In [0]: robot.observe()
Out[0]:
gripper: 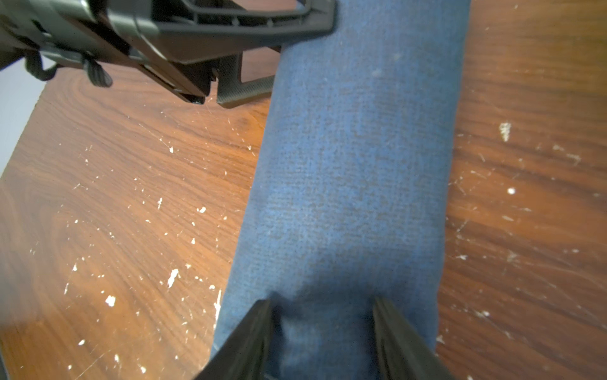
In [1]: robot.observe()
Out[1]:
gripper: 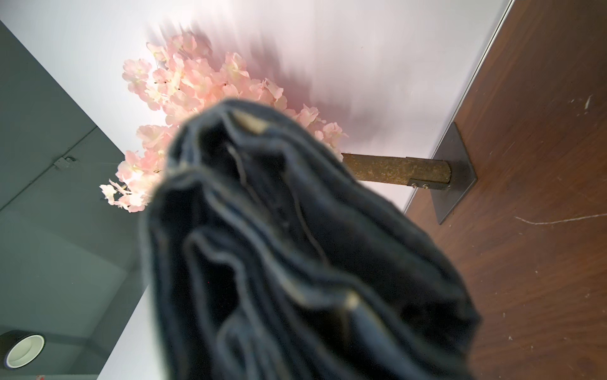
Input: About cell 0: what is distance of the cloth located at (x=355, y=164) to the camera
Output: approximately 96mm
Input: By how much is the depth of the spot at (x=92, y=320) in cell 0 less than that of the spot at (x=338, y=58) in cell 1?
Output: 209mm
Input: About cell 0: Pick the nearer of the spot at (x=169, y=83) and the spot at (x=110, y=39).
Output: the spot at (x=110, y=39)
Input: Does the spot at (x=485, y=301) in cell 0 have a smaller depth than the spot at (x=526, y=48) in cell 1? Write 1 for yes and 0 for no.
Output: 1
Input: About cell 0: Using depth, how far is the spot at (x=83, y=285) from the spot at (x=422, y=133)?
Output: approximately 343mm
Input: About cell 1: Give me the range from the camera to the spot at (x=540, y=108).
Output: approximately 230mm
